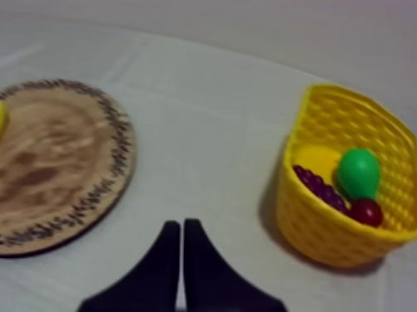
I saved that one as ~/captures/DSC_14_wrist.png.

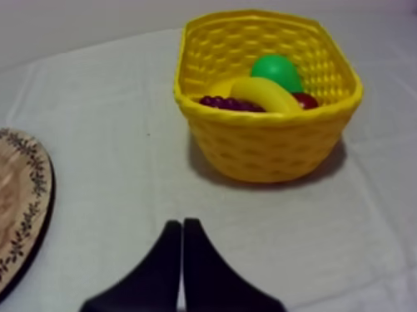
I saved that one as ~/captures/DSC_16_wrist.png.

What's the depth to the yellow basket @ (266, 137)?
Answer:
about 263 millimeters
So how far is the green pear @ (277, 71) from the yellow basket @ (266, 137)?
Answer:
about 146 millimeters
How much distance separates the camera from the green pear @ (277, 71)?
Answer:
about 375 millimeters
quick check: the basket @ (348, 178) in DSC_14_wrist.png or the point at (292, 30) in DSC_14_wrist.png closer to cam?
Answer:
the basket @ (348, 178) in DSC_14_wrist.png
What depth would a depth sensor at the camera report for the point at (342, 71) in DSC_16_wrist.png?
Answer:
about 319 millimeters
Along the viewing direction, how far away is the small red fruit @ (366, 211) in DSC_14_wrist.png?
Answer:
about 354 millimeters
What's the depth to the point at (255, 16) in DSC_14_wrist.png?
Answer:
about 583 millimeters
